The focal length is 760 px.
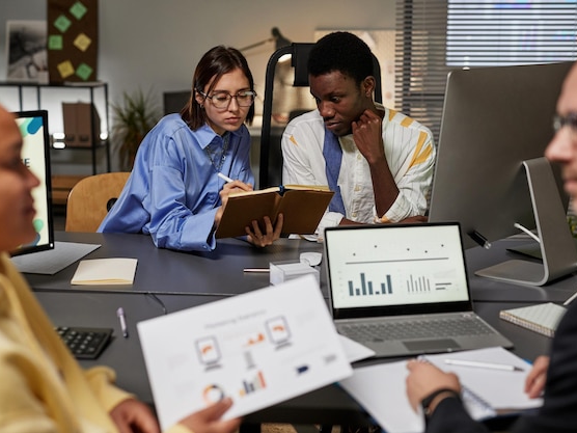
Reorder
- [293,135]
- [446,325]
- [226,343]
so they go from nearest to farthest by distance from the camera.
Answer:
[226,343] < [446,325] < [293,135]

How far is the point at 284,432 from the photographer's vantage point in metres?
2.66

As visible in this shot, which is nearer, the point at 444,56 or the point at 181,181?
the point at 181,181

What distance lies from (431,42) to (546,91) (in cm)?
287

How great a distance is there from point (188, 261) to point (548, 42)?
3.26m

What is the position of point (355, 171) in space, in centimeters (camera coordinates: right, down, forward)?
(23, -15, 261)

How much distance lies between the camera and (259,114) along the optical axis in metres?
4.88

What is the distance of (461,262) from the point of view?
1667mm

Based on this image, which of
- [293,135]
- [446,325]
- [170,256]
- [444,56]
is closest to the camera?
[446,325]

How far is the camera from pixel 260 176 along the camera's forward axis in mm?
2822

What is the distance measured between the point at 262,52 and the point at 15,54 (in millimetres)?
1727

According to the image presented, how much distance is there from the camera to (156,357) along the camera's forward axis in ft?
3.68

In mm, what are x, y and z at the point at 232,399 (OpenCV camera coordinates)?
(-82, 270, 1118)

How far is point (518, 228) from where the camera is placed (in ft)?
6.44

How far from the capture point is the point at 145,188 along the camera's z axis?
2344mm

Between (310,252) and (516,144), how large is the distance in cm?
65

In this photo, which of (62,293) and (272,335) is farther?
(62,293)

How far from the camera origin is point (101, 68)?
5.32 meters

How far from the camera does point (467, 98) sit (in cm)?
168

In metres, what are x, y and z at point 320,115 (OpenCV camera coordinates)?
(0.11, -0.35, 2.66)

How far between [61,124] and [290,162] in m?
3.15

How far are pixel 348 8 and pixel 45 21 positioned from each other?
209 cm

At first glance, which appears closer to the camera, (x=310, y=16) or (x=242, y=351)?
(x=242, y=351)
